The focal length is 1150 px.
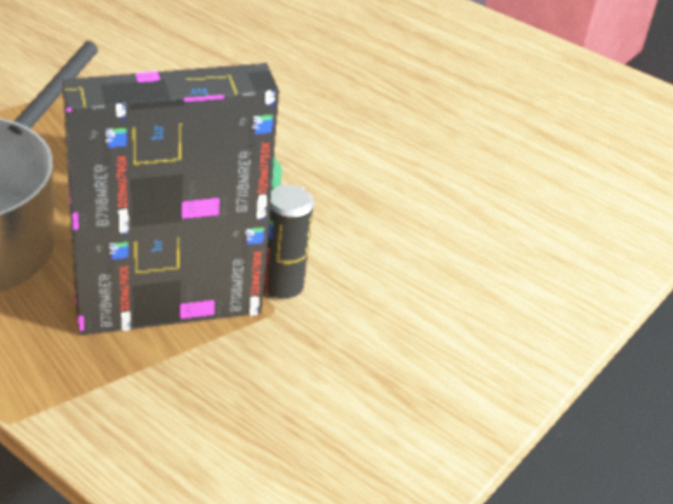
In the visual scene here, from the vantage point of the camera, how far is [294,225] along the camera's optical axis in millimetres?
1253

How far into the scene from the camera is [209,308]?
1.28m

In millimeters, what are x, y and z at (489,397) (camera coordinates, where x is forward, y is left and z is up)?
(1253, -161, -154)

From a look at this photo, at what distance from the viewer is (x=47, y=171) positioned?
133.5cm

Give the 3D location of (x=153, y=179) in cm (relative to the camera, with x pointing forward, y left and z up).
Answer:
(113.9, 18.3, 7.2)

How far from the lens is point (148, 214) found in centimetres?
116.7

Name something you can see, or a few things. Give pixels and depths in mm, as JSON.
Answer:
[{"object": "box", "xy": [169, 193], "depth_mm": 1156}, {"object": "can", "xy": [287, 242], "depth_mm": 1269}]

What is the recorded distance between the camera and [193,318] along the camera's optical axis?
128.5 cm

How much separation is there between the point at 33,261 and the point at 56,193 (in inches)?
6.05

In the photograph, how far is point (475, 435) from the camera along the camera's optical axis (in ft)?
3.98

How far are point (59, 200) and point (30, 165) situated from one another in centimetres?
7.1

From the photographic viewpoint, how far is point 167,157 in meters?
1.12

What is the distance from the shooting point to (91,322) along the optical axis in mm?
1244
